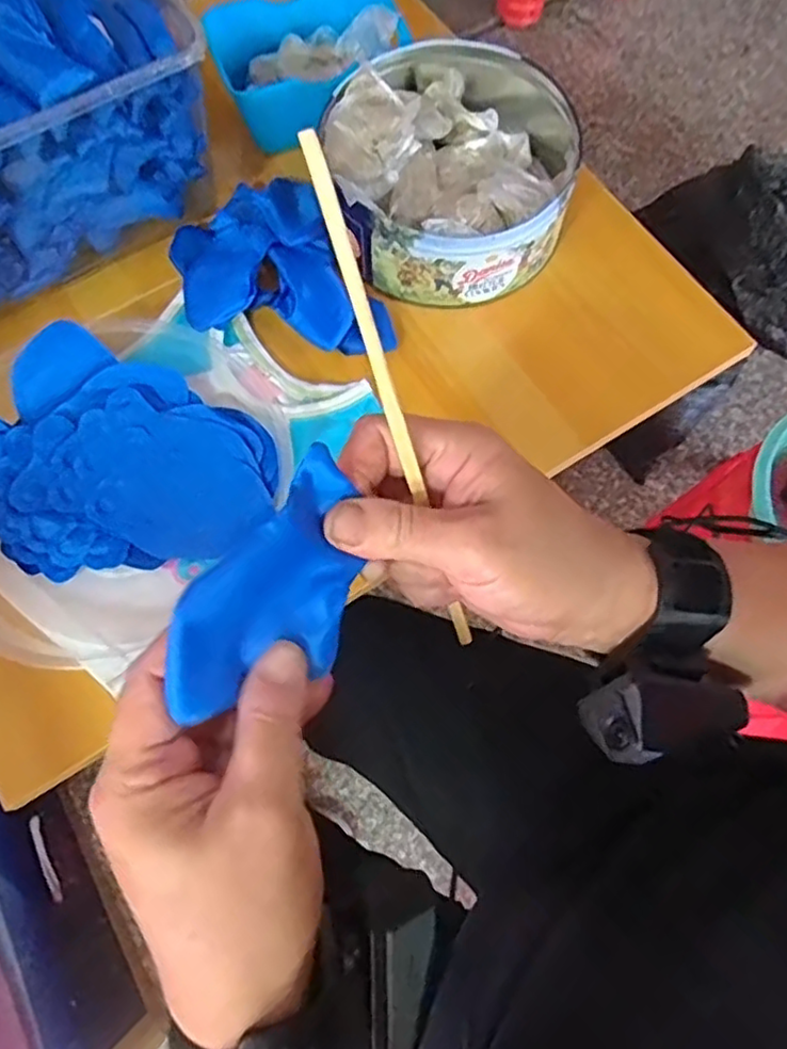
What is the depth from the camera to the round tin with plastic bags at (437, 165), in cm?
51.9
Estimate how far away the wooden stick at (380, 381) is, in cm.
25.7
